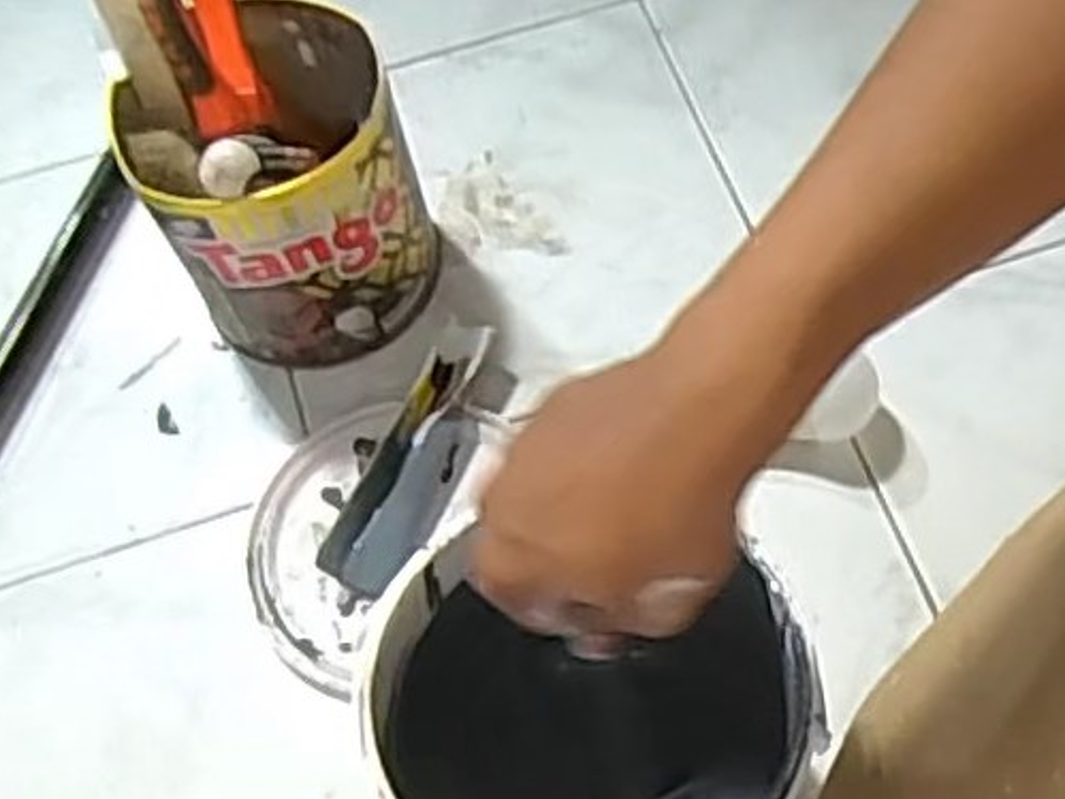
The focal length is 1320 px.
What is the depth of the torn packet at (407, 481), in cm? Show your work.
Edges: (492, 329), (345, 598)
Physical size ~ 17.8 cm
Size in the image = sqrt((492 - 345)**2 + (598 - 329)**2) = 307 px
Depth = focal length * physical size / size in the image = 1320 * 17.8 / 307 = 76.5 cm
